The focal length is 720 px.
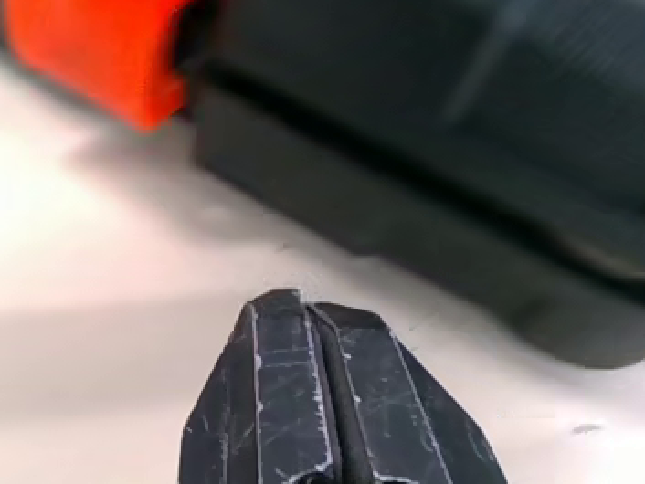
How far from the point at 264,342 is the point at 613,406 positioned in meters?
0.078

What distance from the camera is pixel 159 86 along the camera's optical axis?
10.6 cm

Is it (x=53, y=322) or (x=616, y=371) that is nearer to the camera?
(x=53, y=322)

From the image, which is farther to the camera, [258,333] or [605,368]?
[605,368]

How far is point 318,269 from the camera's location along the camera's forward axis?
0.412 feet

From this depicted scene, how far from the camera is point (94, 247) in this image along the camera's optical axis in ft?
0.387

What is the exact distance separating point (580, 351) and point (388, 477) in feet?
0.244

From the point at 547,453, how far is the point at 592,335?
20 mm

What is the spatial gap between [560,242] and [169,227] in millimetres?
63

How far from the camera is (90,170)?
126mm

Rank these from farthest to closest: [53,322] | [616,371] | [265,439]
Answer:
[616,371]
[53,322]
[265,439]

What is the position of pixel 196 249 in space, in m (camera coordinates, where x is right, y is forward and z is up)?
(-0.021, 0.122, -0.001)

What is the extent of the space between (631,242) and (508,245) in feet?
0.057

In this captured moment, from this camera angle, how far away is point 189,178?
130 millimetres

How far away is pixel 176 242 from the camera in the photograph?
122 mm

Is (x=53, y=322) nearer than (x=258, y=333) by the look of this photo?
No

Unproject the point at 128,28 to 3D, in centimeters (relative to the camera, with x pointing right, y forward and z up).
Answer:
(-2.6, 9.6, 2.8)

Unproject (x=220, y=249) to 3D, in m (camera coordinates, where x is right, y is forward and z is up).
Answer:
(-0.018, 0.123, -0.001)

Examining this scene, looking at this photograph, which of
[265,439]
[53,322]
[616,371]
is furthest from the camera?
[616,371]

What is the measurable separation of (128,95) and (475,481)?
0.241ft

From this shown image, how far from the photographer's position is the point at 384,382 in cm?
7.1

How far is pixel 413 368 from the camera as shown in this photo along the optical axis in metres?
0.074

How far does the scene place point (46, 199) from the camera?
121mm
